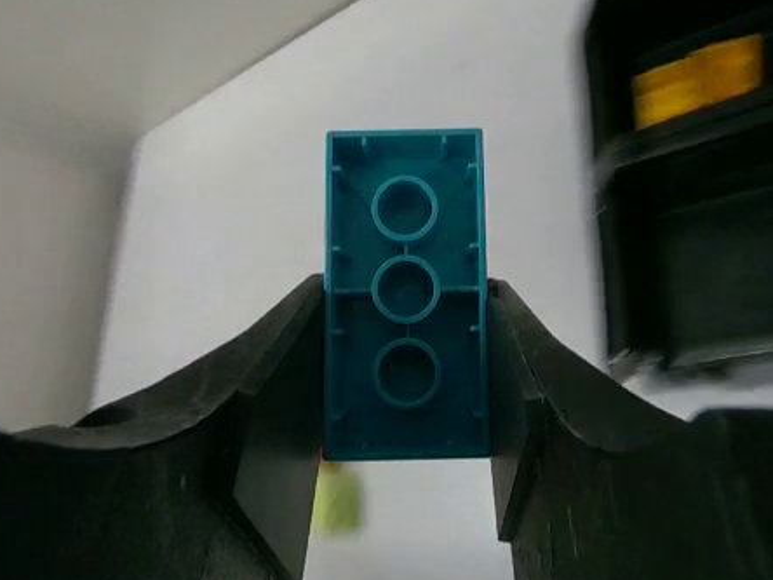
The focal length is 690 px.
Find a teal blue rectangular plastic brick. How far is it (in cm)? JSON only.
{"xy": [406, 396], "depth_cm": 12.8}
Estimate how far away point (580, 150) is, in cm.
48.2
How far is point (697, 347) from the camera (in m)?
0.383
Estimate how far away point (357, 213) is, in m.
0.137
